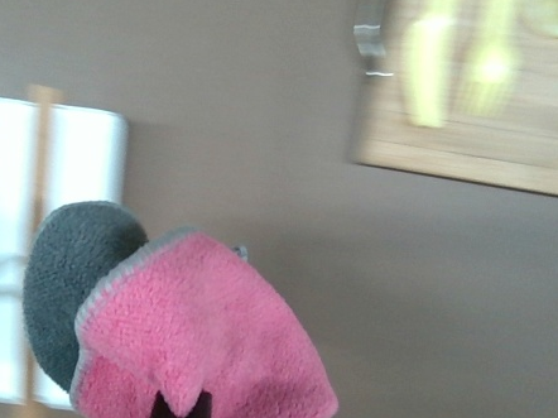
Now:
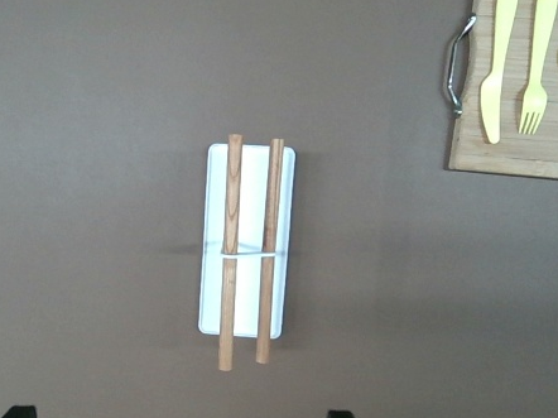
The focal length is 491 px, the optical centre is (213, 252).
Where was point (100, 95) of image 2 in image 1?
out of view
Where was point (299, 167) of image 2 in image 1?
[134, 145]
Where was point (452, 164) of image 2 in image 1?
[362, 156]
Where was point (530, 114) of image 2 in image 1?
[483, 85]
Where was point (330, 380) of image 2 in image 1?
out of view
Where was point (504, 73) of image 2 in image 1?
[448, 18]
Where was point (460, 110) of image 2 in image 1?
[377, 71]
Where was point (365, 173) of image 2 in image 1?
[231, 162]
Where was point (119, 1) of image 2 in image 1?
out of view
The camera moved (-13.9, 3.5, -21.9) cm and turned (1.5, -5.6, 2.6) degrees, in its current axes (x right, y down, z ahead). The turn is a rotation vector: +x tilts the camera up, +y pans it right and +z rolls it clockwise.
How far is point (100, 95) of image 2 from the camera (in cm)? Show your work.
In image 1: out of view, so can't triangulate
Estimated depth: about 60.7 cm
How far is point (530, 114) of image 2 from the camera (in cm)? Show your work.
In image 1: (483, 85)
Lens distortion: small
Corrected for the turn = (483, 85) rotated by (-1.5, 5.6, -2.6) degrees = (538, 76)
Parallax in y = 76 - 114 = -38 px
Pixels from centre = 76 - 252 = -176 px
Depth = (focal length * move down - pixels from centre * move ahead) / parallax = (491 * 3.5 - (-176) * (-21.9)) / (-38) = (1718.5 - 3854.4) / (-38) = -2135.9 / (-38) = 56.2 cm
